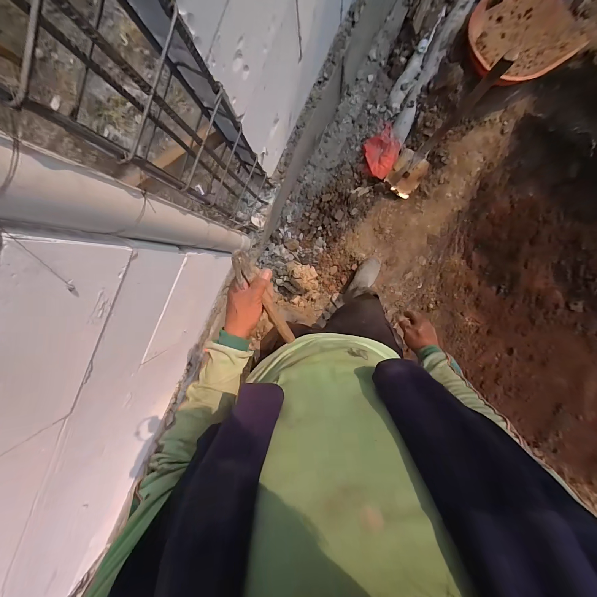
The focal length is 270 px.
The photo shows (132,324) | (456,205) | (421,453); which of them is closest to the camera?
(421,453)

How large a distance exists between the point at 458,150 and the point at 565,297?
1313mm

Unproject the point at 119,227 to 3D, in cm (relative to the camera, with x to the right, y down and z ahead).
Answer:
(-27.6, -10.9, 41.2)

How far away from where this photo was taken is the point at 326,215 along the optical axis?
1.283 metres

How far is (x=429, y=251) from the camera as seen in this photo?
49.91 inches

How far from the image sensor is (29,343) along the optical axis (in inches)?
13.91

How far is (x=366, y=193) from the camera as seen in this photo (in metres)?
1.332

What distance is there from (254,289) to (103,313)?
0.893 ft

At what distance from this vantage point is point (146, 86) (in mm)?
330

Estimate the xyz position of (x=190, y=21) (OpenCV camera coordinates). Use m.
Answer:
(-0.146, -0.377, 0.363)

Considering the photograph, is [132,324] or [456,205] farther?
[456,205]

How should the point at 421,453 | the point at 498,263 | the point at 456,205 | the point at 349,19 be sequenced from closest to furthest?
the point at 421,453, the point at 349,19, the point at 456,205, the point at 498,263

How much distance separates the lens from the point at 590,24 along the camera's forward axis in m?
1.038

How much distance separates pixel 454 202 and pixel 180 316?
1.280m

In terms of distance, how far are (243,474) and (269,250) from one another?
45.49 inches

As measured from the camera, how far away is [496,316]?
1.703m

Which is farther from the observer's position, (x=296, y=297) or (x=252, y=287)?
(x=296, y=297)

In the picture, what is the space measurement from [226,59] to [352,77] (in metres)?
0.924

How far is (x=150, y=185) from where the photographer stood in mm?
608

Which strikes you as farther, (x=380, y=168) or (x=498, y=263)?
(x=498, y=263)

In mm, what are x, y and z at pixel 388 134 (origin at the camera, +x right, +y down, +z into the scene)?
(422, -764, 1247)

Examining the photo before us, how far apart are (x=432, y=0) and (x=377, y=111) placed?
1.433 ft

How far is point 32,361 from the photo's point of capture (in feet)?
1.220
